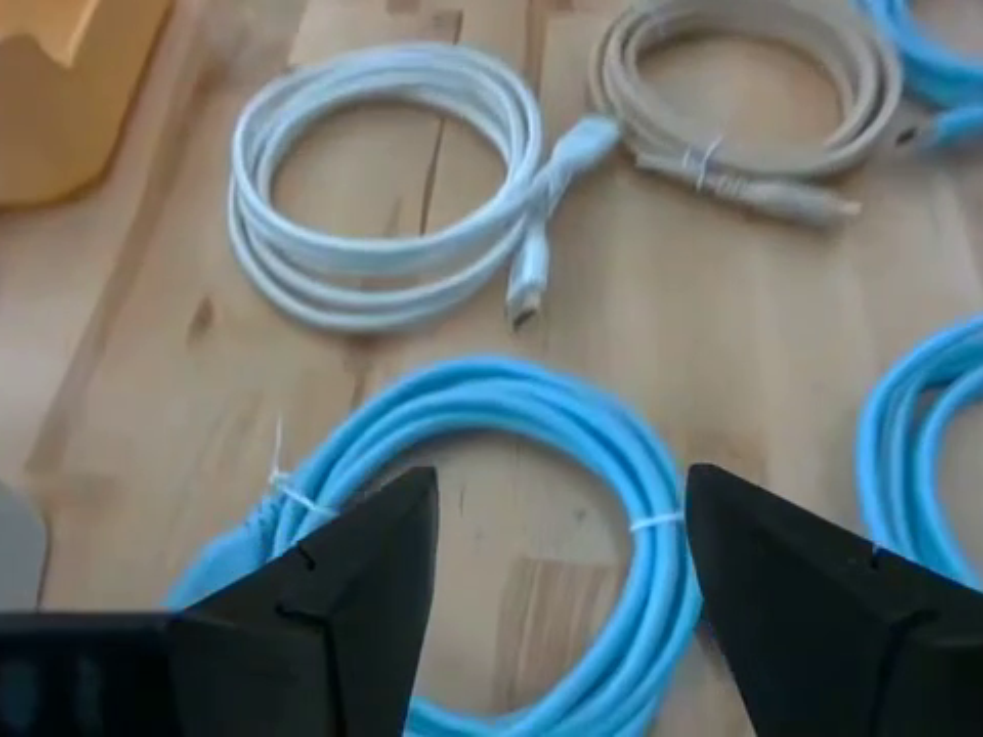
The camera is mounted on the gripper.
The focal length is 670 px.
Determine the axial distance between the fingertips and the light blue coil seen at (517, 471). Measure in centimetres. Roughly is fine.
Around 11 centimetres forward.
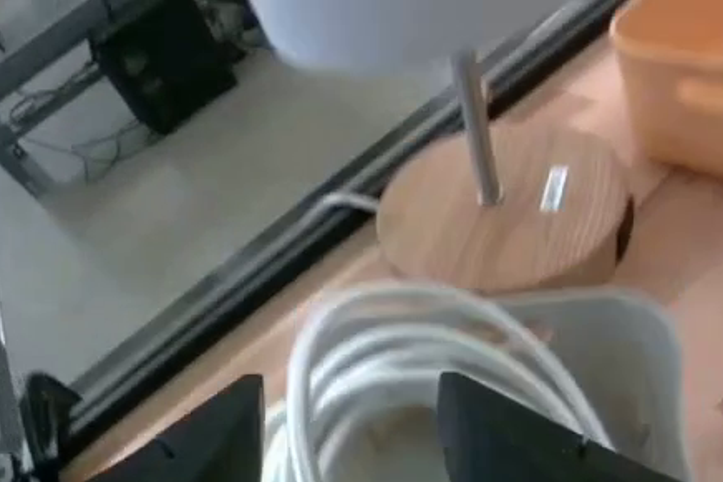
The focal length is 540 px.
Determine the axial distance between the fingertips and the white bin seen at (647, 335). Measure in centimetres. Roughly is fine.
Around 9 centimetres forward.
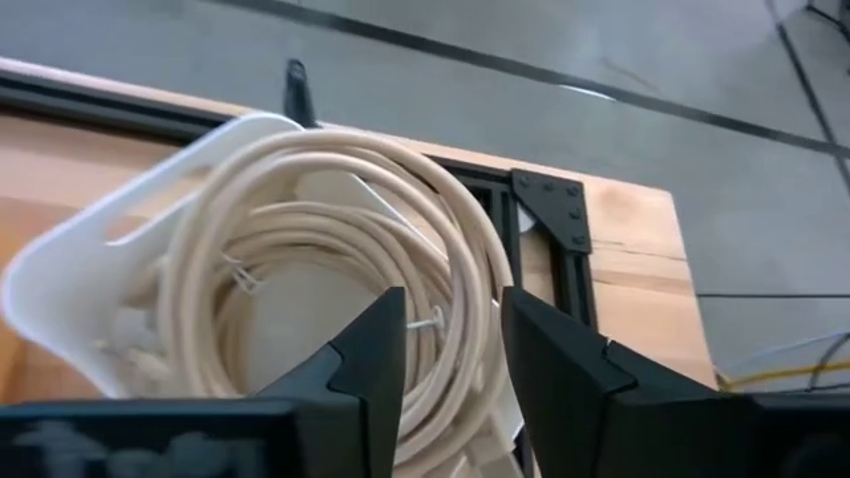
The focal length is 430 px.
Determine the axial distance between the fingertips and the white bin seen at (61, 287). Measure in centimetres. Roughly is fine.
Around 6 centimetres forward.
